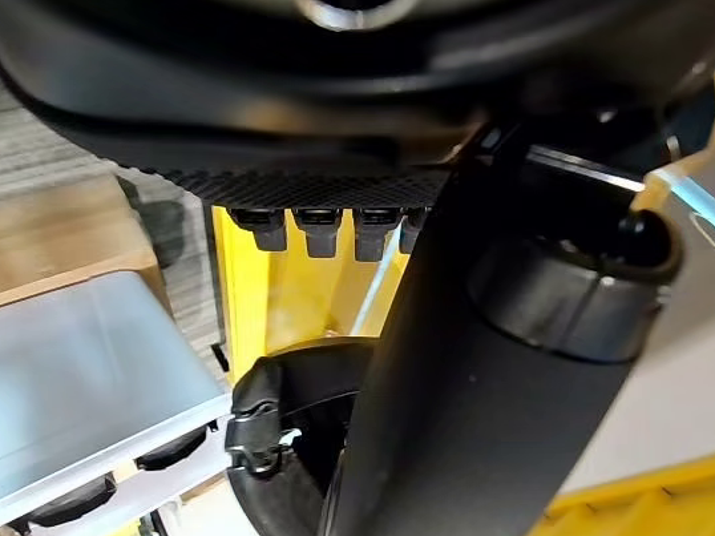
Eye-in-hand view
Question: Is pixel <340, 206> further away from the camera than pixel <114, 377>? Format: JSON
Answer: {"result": false}

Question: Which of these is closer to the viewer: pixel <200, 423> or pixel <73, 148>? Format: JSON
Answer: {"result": "pixel <200, 423>"}

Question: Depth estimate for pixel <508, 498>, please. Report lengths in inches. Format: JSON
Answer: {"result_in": 2.7}

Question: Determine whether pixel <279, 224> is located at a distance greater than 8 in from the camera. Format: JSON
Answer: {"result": false}

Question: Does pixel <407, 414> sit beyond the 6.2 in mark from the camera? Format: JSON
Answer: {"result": false}

